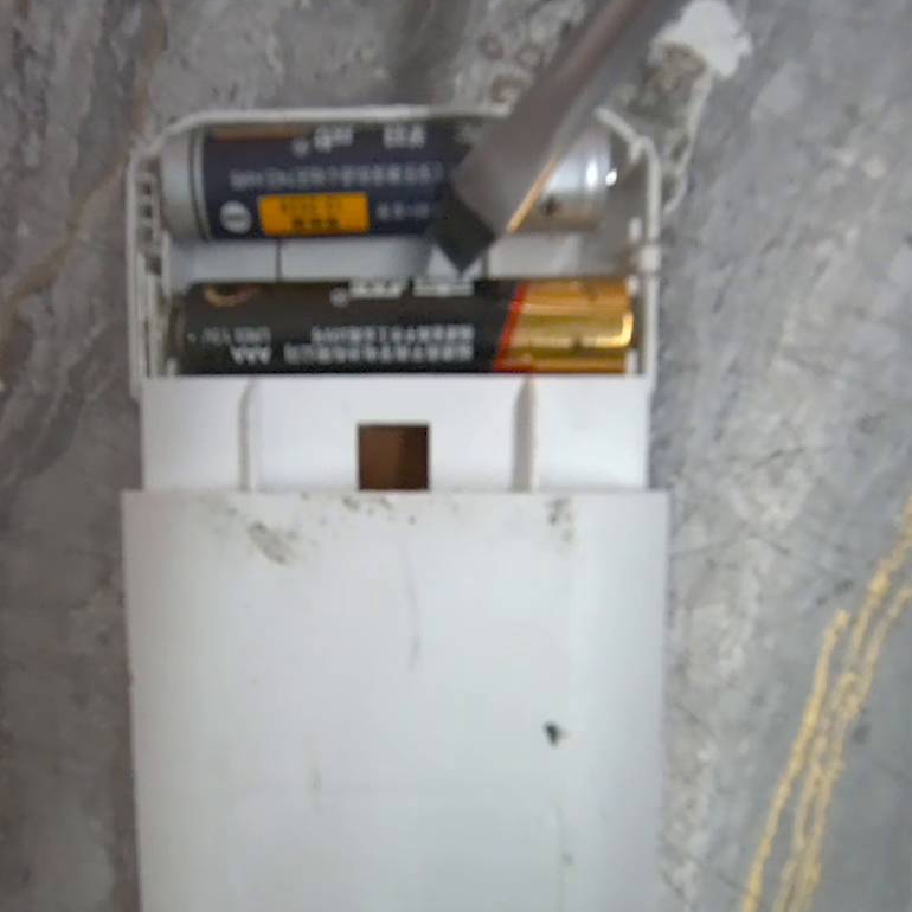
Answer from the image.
If air were blown at the black gold-tipped cylindrical battery located at 318,327 from the outside inward toward the photo's middle, which way would the black gold-tipped cylindrical battery located at 318,327 be pushed, right or left?
Right

If the centre marker had to be moved to sit on the black gold-tipped cylindrical battery located at 318,327, should the marker go right or left?
Left

